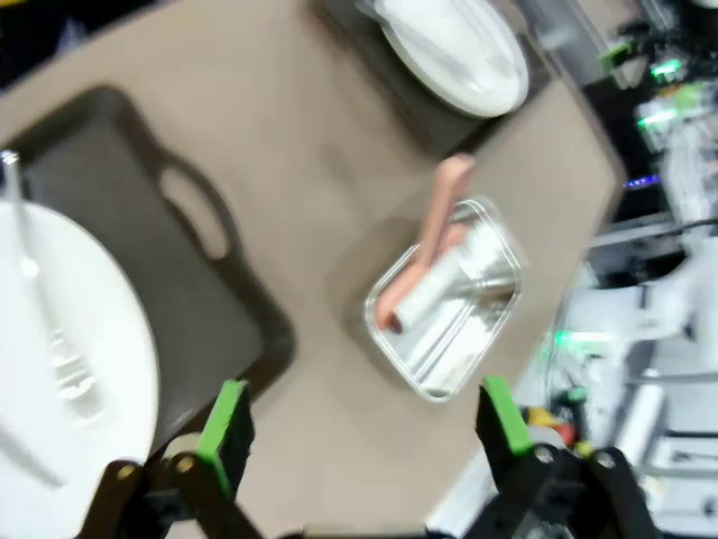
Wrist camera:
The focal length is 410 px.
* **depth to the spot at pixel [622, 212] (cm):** 226
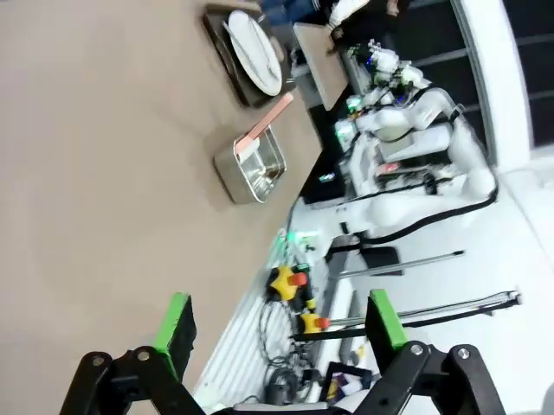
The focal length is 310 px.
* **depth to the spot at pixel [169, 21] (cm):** 51
